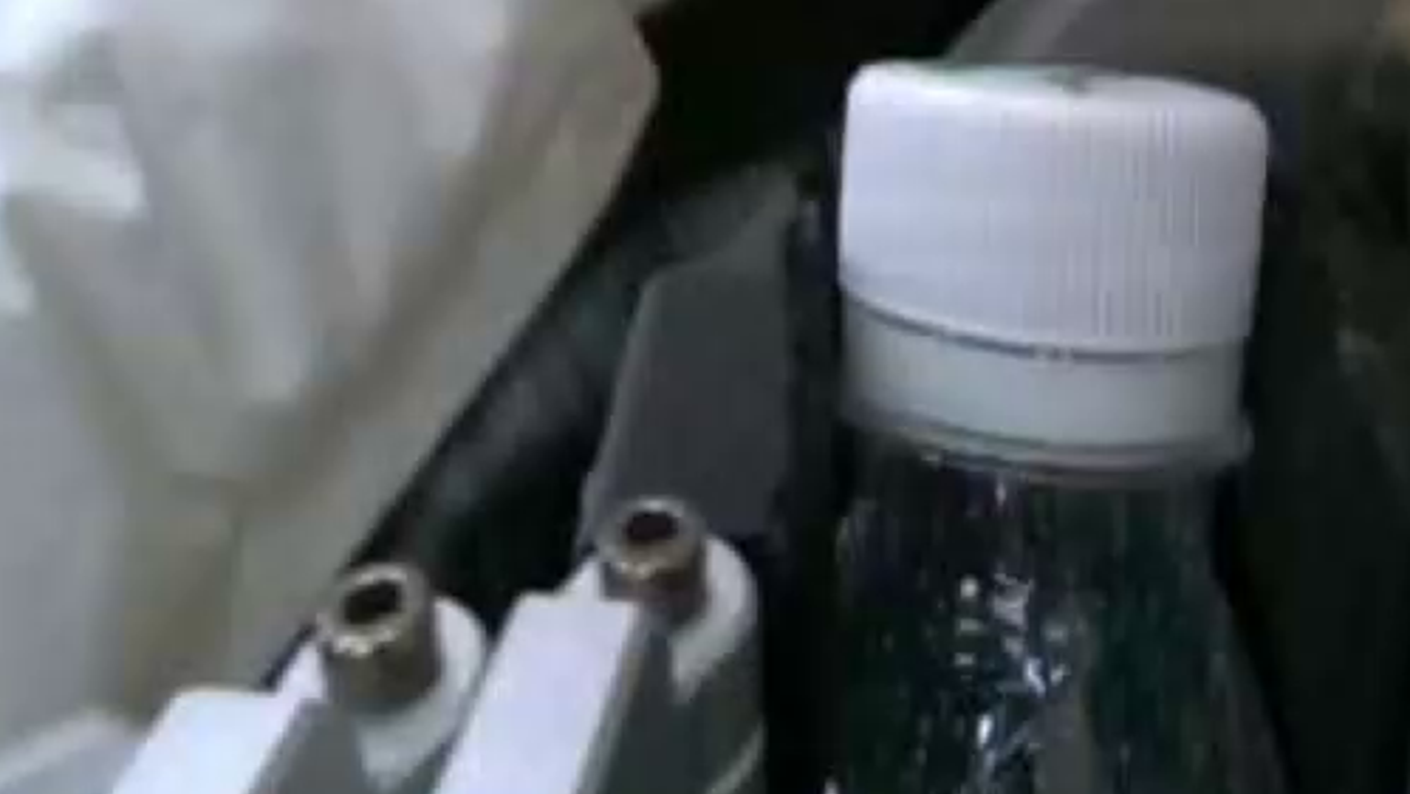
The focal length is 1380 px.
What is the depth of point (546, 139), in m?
0.558
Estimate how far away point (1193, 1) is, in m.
0.791
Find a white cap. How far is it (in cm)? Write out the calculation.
Location: (1055, 227)
Opposite edges: (836, 246), (1256, 283)
Size in the image = sqrt((1256 - 836)^2 + (283 - 246)^2) = 422 px
Physical size: about 3.5 cm
Distance from the camera = focal length * physical size / size in the image = 1380 * 3.5 / 422 = 11.4 cm
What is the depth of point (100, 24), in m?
0.455
